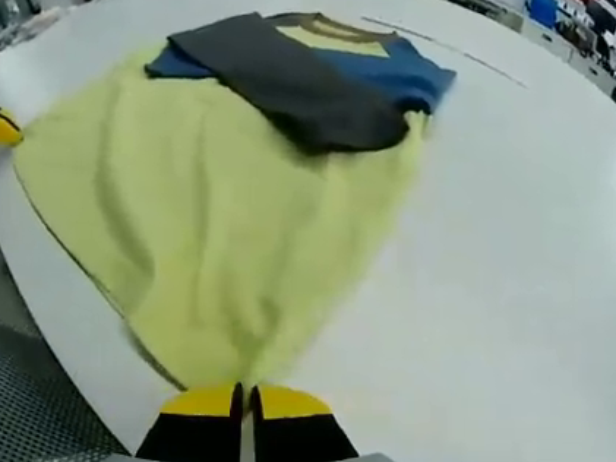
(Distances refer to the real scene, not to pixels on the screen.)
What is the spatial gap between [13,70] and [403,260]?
90.3 cm

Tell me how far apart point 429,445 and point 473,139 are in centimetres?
23.2

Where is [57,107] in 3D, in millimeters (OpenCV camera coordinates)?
(-279, -153, 252)

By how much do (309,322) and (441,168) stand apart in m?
0.15

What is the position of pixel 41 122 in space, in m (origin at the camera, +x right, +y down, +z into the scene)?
(-0.290, -0.133, 0.238)

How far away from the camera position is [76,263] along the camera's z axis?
0.15m

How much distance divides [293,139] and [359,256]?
0.10 meters

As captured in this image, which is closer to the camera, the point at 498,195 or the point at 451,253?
the point at 451,253

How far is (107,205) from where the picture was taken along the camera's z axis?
0.551 ft

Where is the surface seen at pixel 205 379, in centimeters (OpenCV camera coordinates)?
(-4.2, 6.4, 11.6)

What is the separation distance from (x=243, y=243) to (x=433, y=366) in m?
0.11

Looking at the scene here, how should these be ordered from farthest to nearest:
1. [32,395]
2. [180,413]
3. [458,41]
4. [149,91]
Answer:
1. [458,41]
2. [149,91]
3. [32,395]
4. [180,413]

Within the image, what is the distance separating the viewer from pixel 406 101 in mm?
228

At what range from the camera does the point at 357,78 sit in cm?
26.3

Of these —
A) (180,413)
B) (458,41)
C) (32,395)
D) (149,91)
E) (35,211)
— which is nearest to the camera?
(180,413)

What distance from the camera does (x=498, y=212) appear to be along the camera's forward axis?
18.7 centimetres

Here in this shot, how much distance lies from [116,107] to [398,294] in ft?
0.90

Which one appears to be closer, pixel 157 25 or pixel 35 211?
pixel 35 211

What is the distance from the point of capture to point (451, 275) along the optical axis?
0.16m

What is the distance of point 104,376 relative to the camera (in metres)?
0.11

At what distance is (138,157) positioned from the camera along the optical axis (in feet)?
0.63

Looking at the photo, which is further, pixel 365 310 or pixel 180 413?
pixel 365 310

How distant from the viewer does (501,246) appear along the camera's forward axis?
171mm
